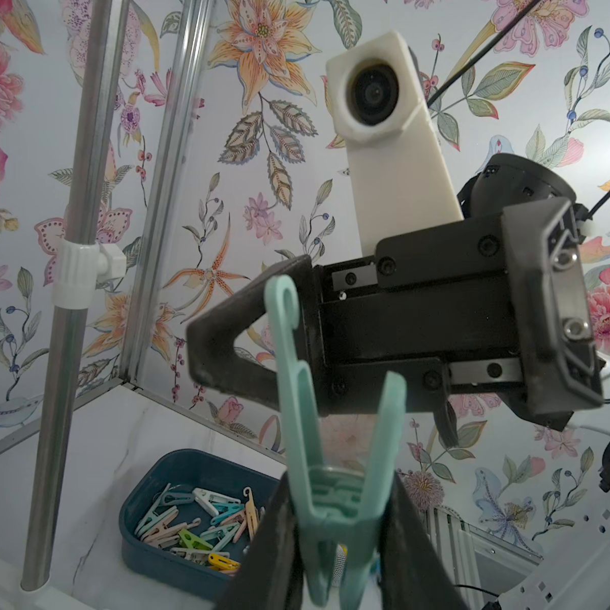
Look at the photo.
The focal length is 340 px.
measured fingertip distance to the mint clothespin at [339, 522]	2.9 cm
